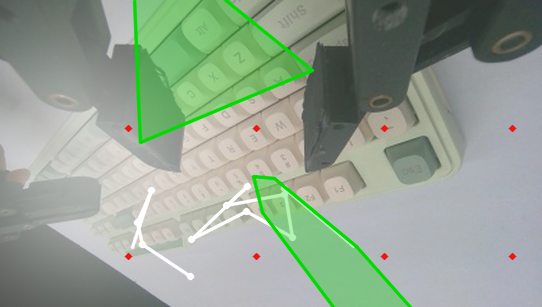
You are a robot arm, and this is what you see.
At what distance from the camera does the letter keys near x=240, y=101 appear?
140 millimetres.
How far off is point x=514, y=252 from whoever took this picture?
193 millimetres.
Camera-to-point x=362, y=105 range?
71 millimetres.
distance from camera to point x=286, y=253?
286 millimetres.
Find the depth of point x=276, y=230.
265 millimetres.
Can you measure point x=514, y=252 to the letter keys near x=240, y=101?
215 millimetres.
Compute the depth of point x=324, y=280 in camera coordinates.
299 millimetres.
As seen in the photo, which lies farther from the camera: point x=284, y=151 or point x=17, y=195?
Point x=17, y=195.
